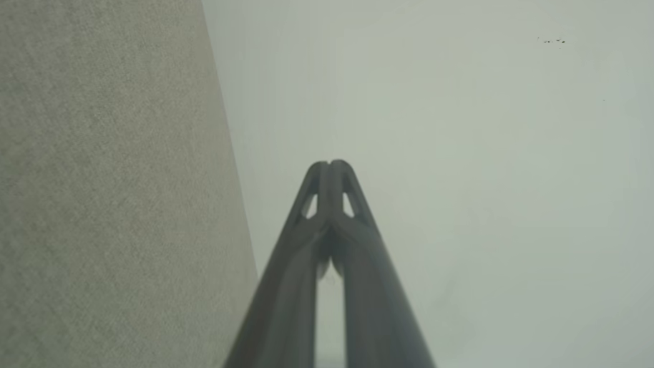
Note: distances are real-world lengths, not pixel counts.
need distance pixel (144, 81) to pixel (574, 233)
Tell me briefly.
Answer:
Around 85 centimetres.
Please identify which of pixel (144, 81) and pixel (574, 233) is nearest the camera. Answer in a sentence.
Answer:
It's pixel (144, 81).
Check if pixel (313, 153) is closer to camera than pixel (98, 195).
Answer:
no
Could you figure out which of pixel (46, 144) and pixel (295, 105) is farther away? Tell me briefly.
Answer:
Looks like pixel (295, 105).
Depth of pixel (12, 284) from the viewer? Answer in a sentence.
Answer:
I'd estimate 15 centimetres.
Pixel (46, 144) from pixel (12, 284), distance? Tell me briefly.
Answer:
Roughly 6 centimetres.
